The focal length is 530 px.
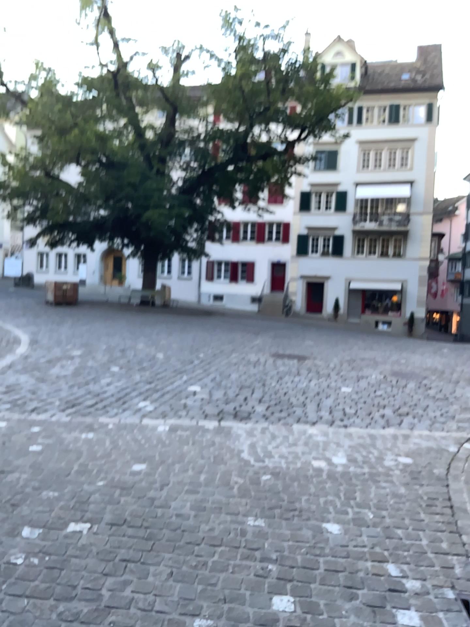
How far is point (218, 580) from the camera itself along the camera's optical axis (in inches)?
92.4

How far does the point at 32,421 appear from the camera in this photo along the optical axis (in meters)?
4.32

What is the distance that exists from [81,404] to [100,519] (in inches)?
85.3

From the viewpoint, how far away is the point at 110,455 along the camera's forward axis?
12.5 feet

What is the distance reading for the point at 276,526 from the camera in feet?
9.59

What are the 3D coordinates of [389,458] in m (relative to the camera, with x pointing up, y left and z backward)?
(-1.19, -1.22, -4.15)

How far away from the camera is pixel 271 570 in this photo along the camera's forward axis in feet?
8.13

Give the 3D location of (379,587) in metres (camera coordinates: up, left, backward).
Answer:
(-1.29, -0.67, -2.41)

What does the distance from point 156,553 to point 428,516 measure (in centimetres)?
167

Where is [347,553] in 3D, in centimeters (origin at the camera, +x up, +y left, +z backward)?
(-126, -58, -269)

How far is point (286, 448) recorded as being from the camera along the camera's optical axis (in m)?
4.28

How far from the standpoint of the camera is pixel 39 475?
11.1 ft

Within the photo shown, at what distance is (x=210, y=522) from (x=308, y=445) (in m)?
1.64

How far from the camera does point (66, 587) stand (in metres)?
2.22

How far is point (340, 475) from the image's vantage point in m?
3.77
